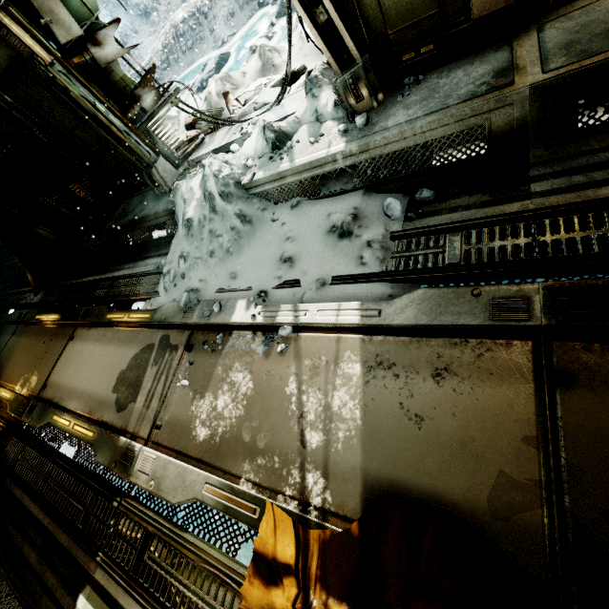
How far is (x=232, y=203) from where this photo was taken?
420 cm

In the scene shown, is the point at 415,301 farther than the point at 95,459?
No

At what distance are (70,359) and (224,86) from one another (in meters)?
6.47

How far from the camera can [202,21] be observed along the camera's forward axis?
15.2 metres

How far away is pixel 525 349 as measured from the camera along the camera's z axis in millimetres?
2018

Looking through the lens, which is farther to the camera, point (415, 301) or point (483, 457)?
point (415, 301)

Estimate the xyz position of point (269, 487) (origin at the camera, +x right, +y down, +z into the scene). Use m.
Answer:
(-0.28, 1.48, 2.48)

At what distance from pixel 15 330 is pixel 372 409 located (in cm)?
970

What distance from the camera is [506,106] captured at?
2550mm

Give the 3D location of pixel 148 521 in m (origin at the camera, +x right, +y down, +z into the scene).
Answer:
(-1.48, 2.06, 2.90)

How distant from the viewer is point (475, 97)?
8.77ft

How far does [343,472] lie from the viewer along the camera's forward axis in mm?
2247

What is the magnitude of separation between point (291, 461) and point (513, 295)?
2.10 metres

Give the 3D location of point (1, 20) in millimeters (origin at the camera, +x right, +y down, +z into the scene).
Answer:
(-3703, -3472, 3731)

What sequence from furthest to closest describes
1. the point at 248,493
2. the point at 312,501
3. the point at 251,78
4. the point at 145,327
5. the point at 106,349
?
the point at 251,78
the point at 106,349
the point at 145,327
the point at 248,493
the point at 312,501

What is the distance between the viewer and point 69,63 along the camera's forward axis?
4.37 meters

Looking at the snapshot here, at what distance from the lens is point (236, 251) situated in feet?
13.5

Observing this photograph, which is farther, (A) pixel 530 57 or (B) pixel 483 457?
(A) pixel 530 57

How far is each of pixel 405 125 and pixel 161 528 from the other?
444cm

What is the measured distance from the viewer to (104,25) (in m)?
4.39

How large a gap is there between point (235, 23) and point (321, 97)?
1438 cm

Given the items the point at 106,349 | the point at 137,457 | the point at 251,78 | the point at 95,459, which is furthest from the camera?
the point at 251,78

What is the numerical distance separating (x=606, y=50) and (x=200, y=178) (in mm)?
4455
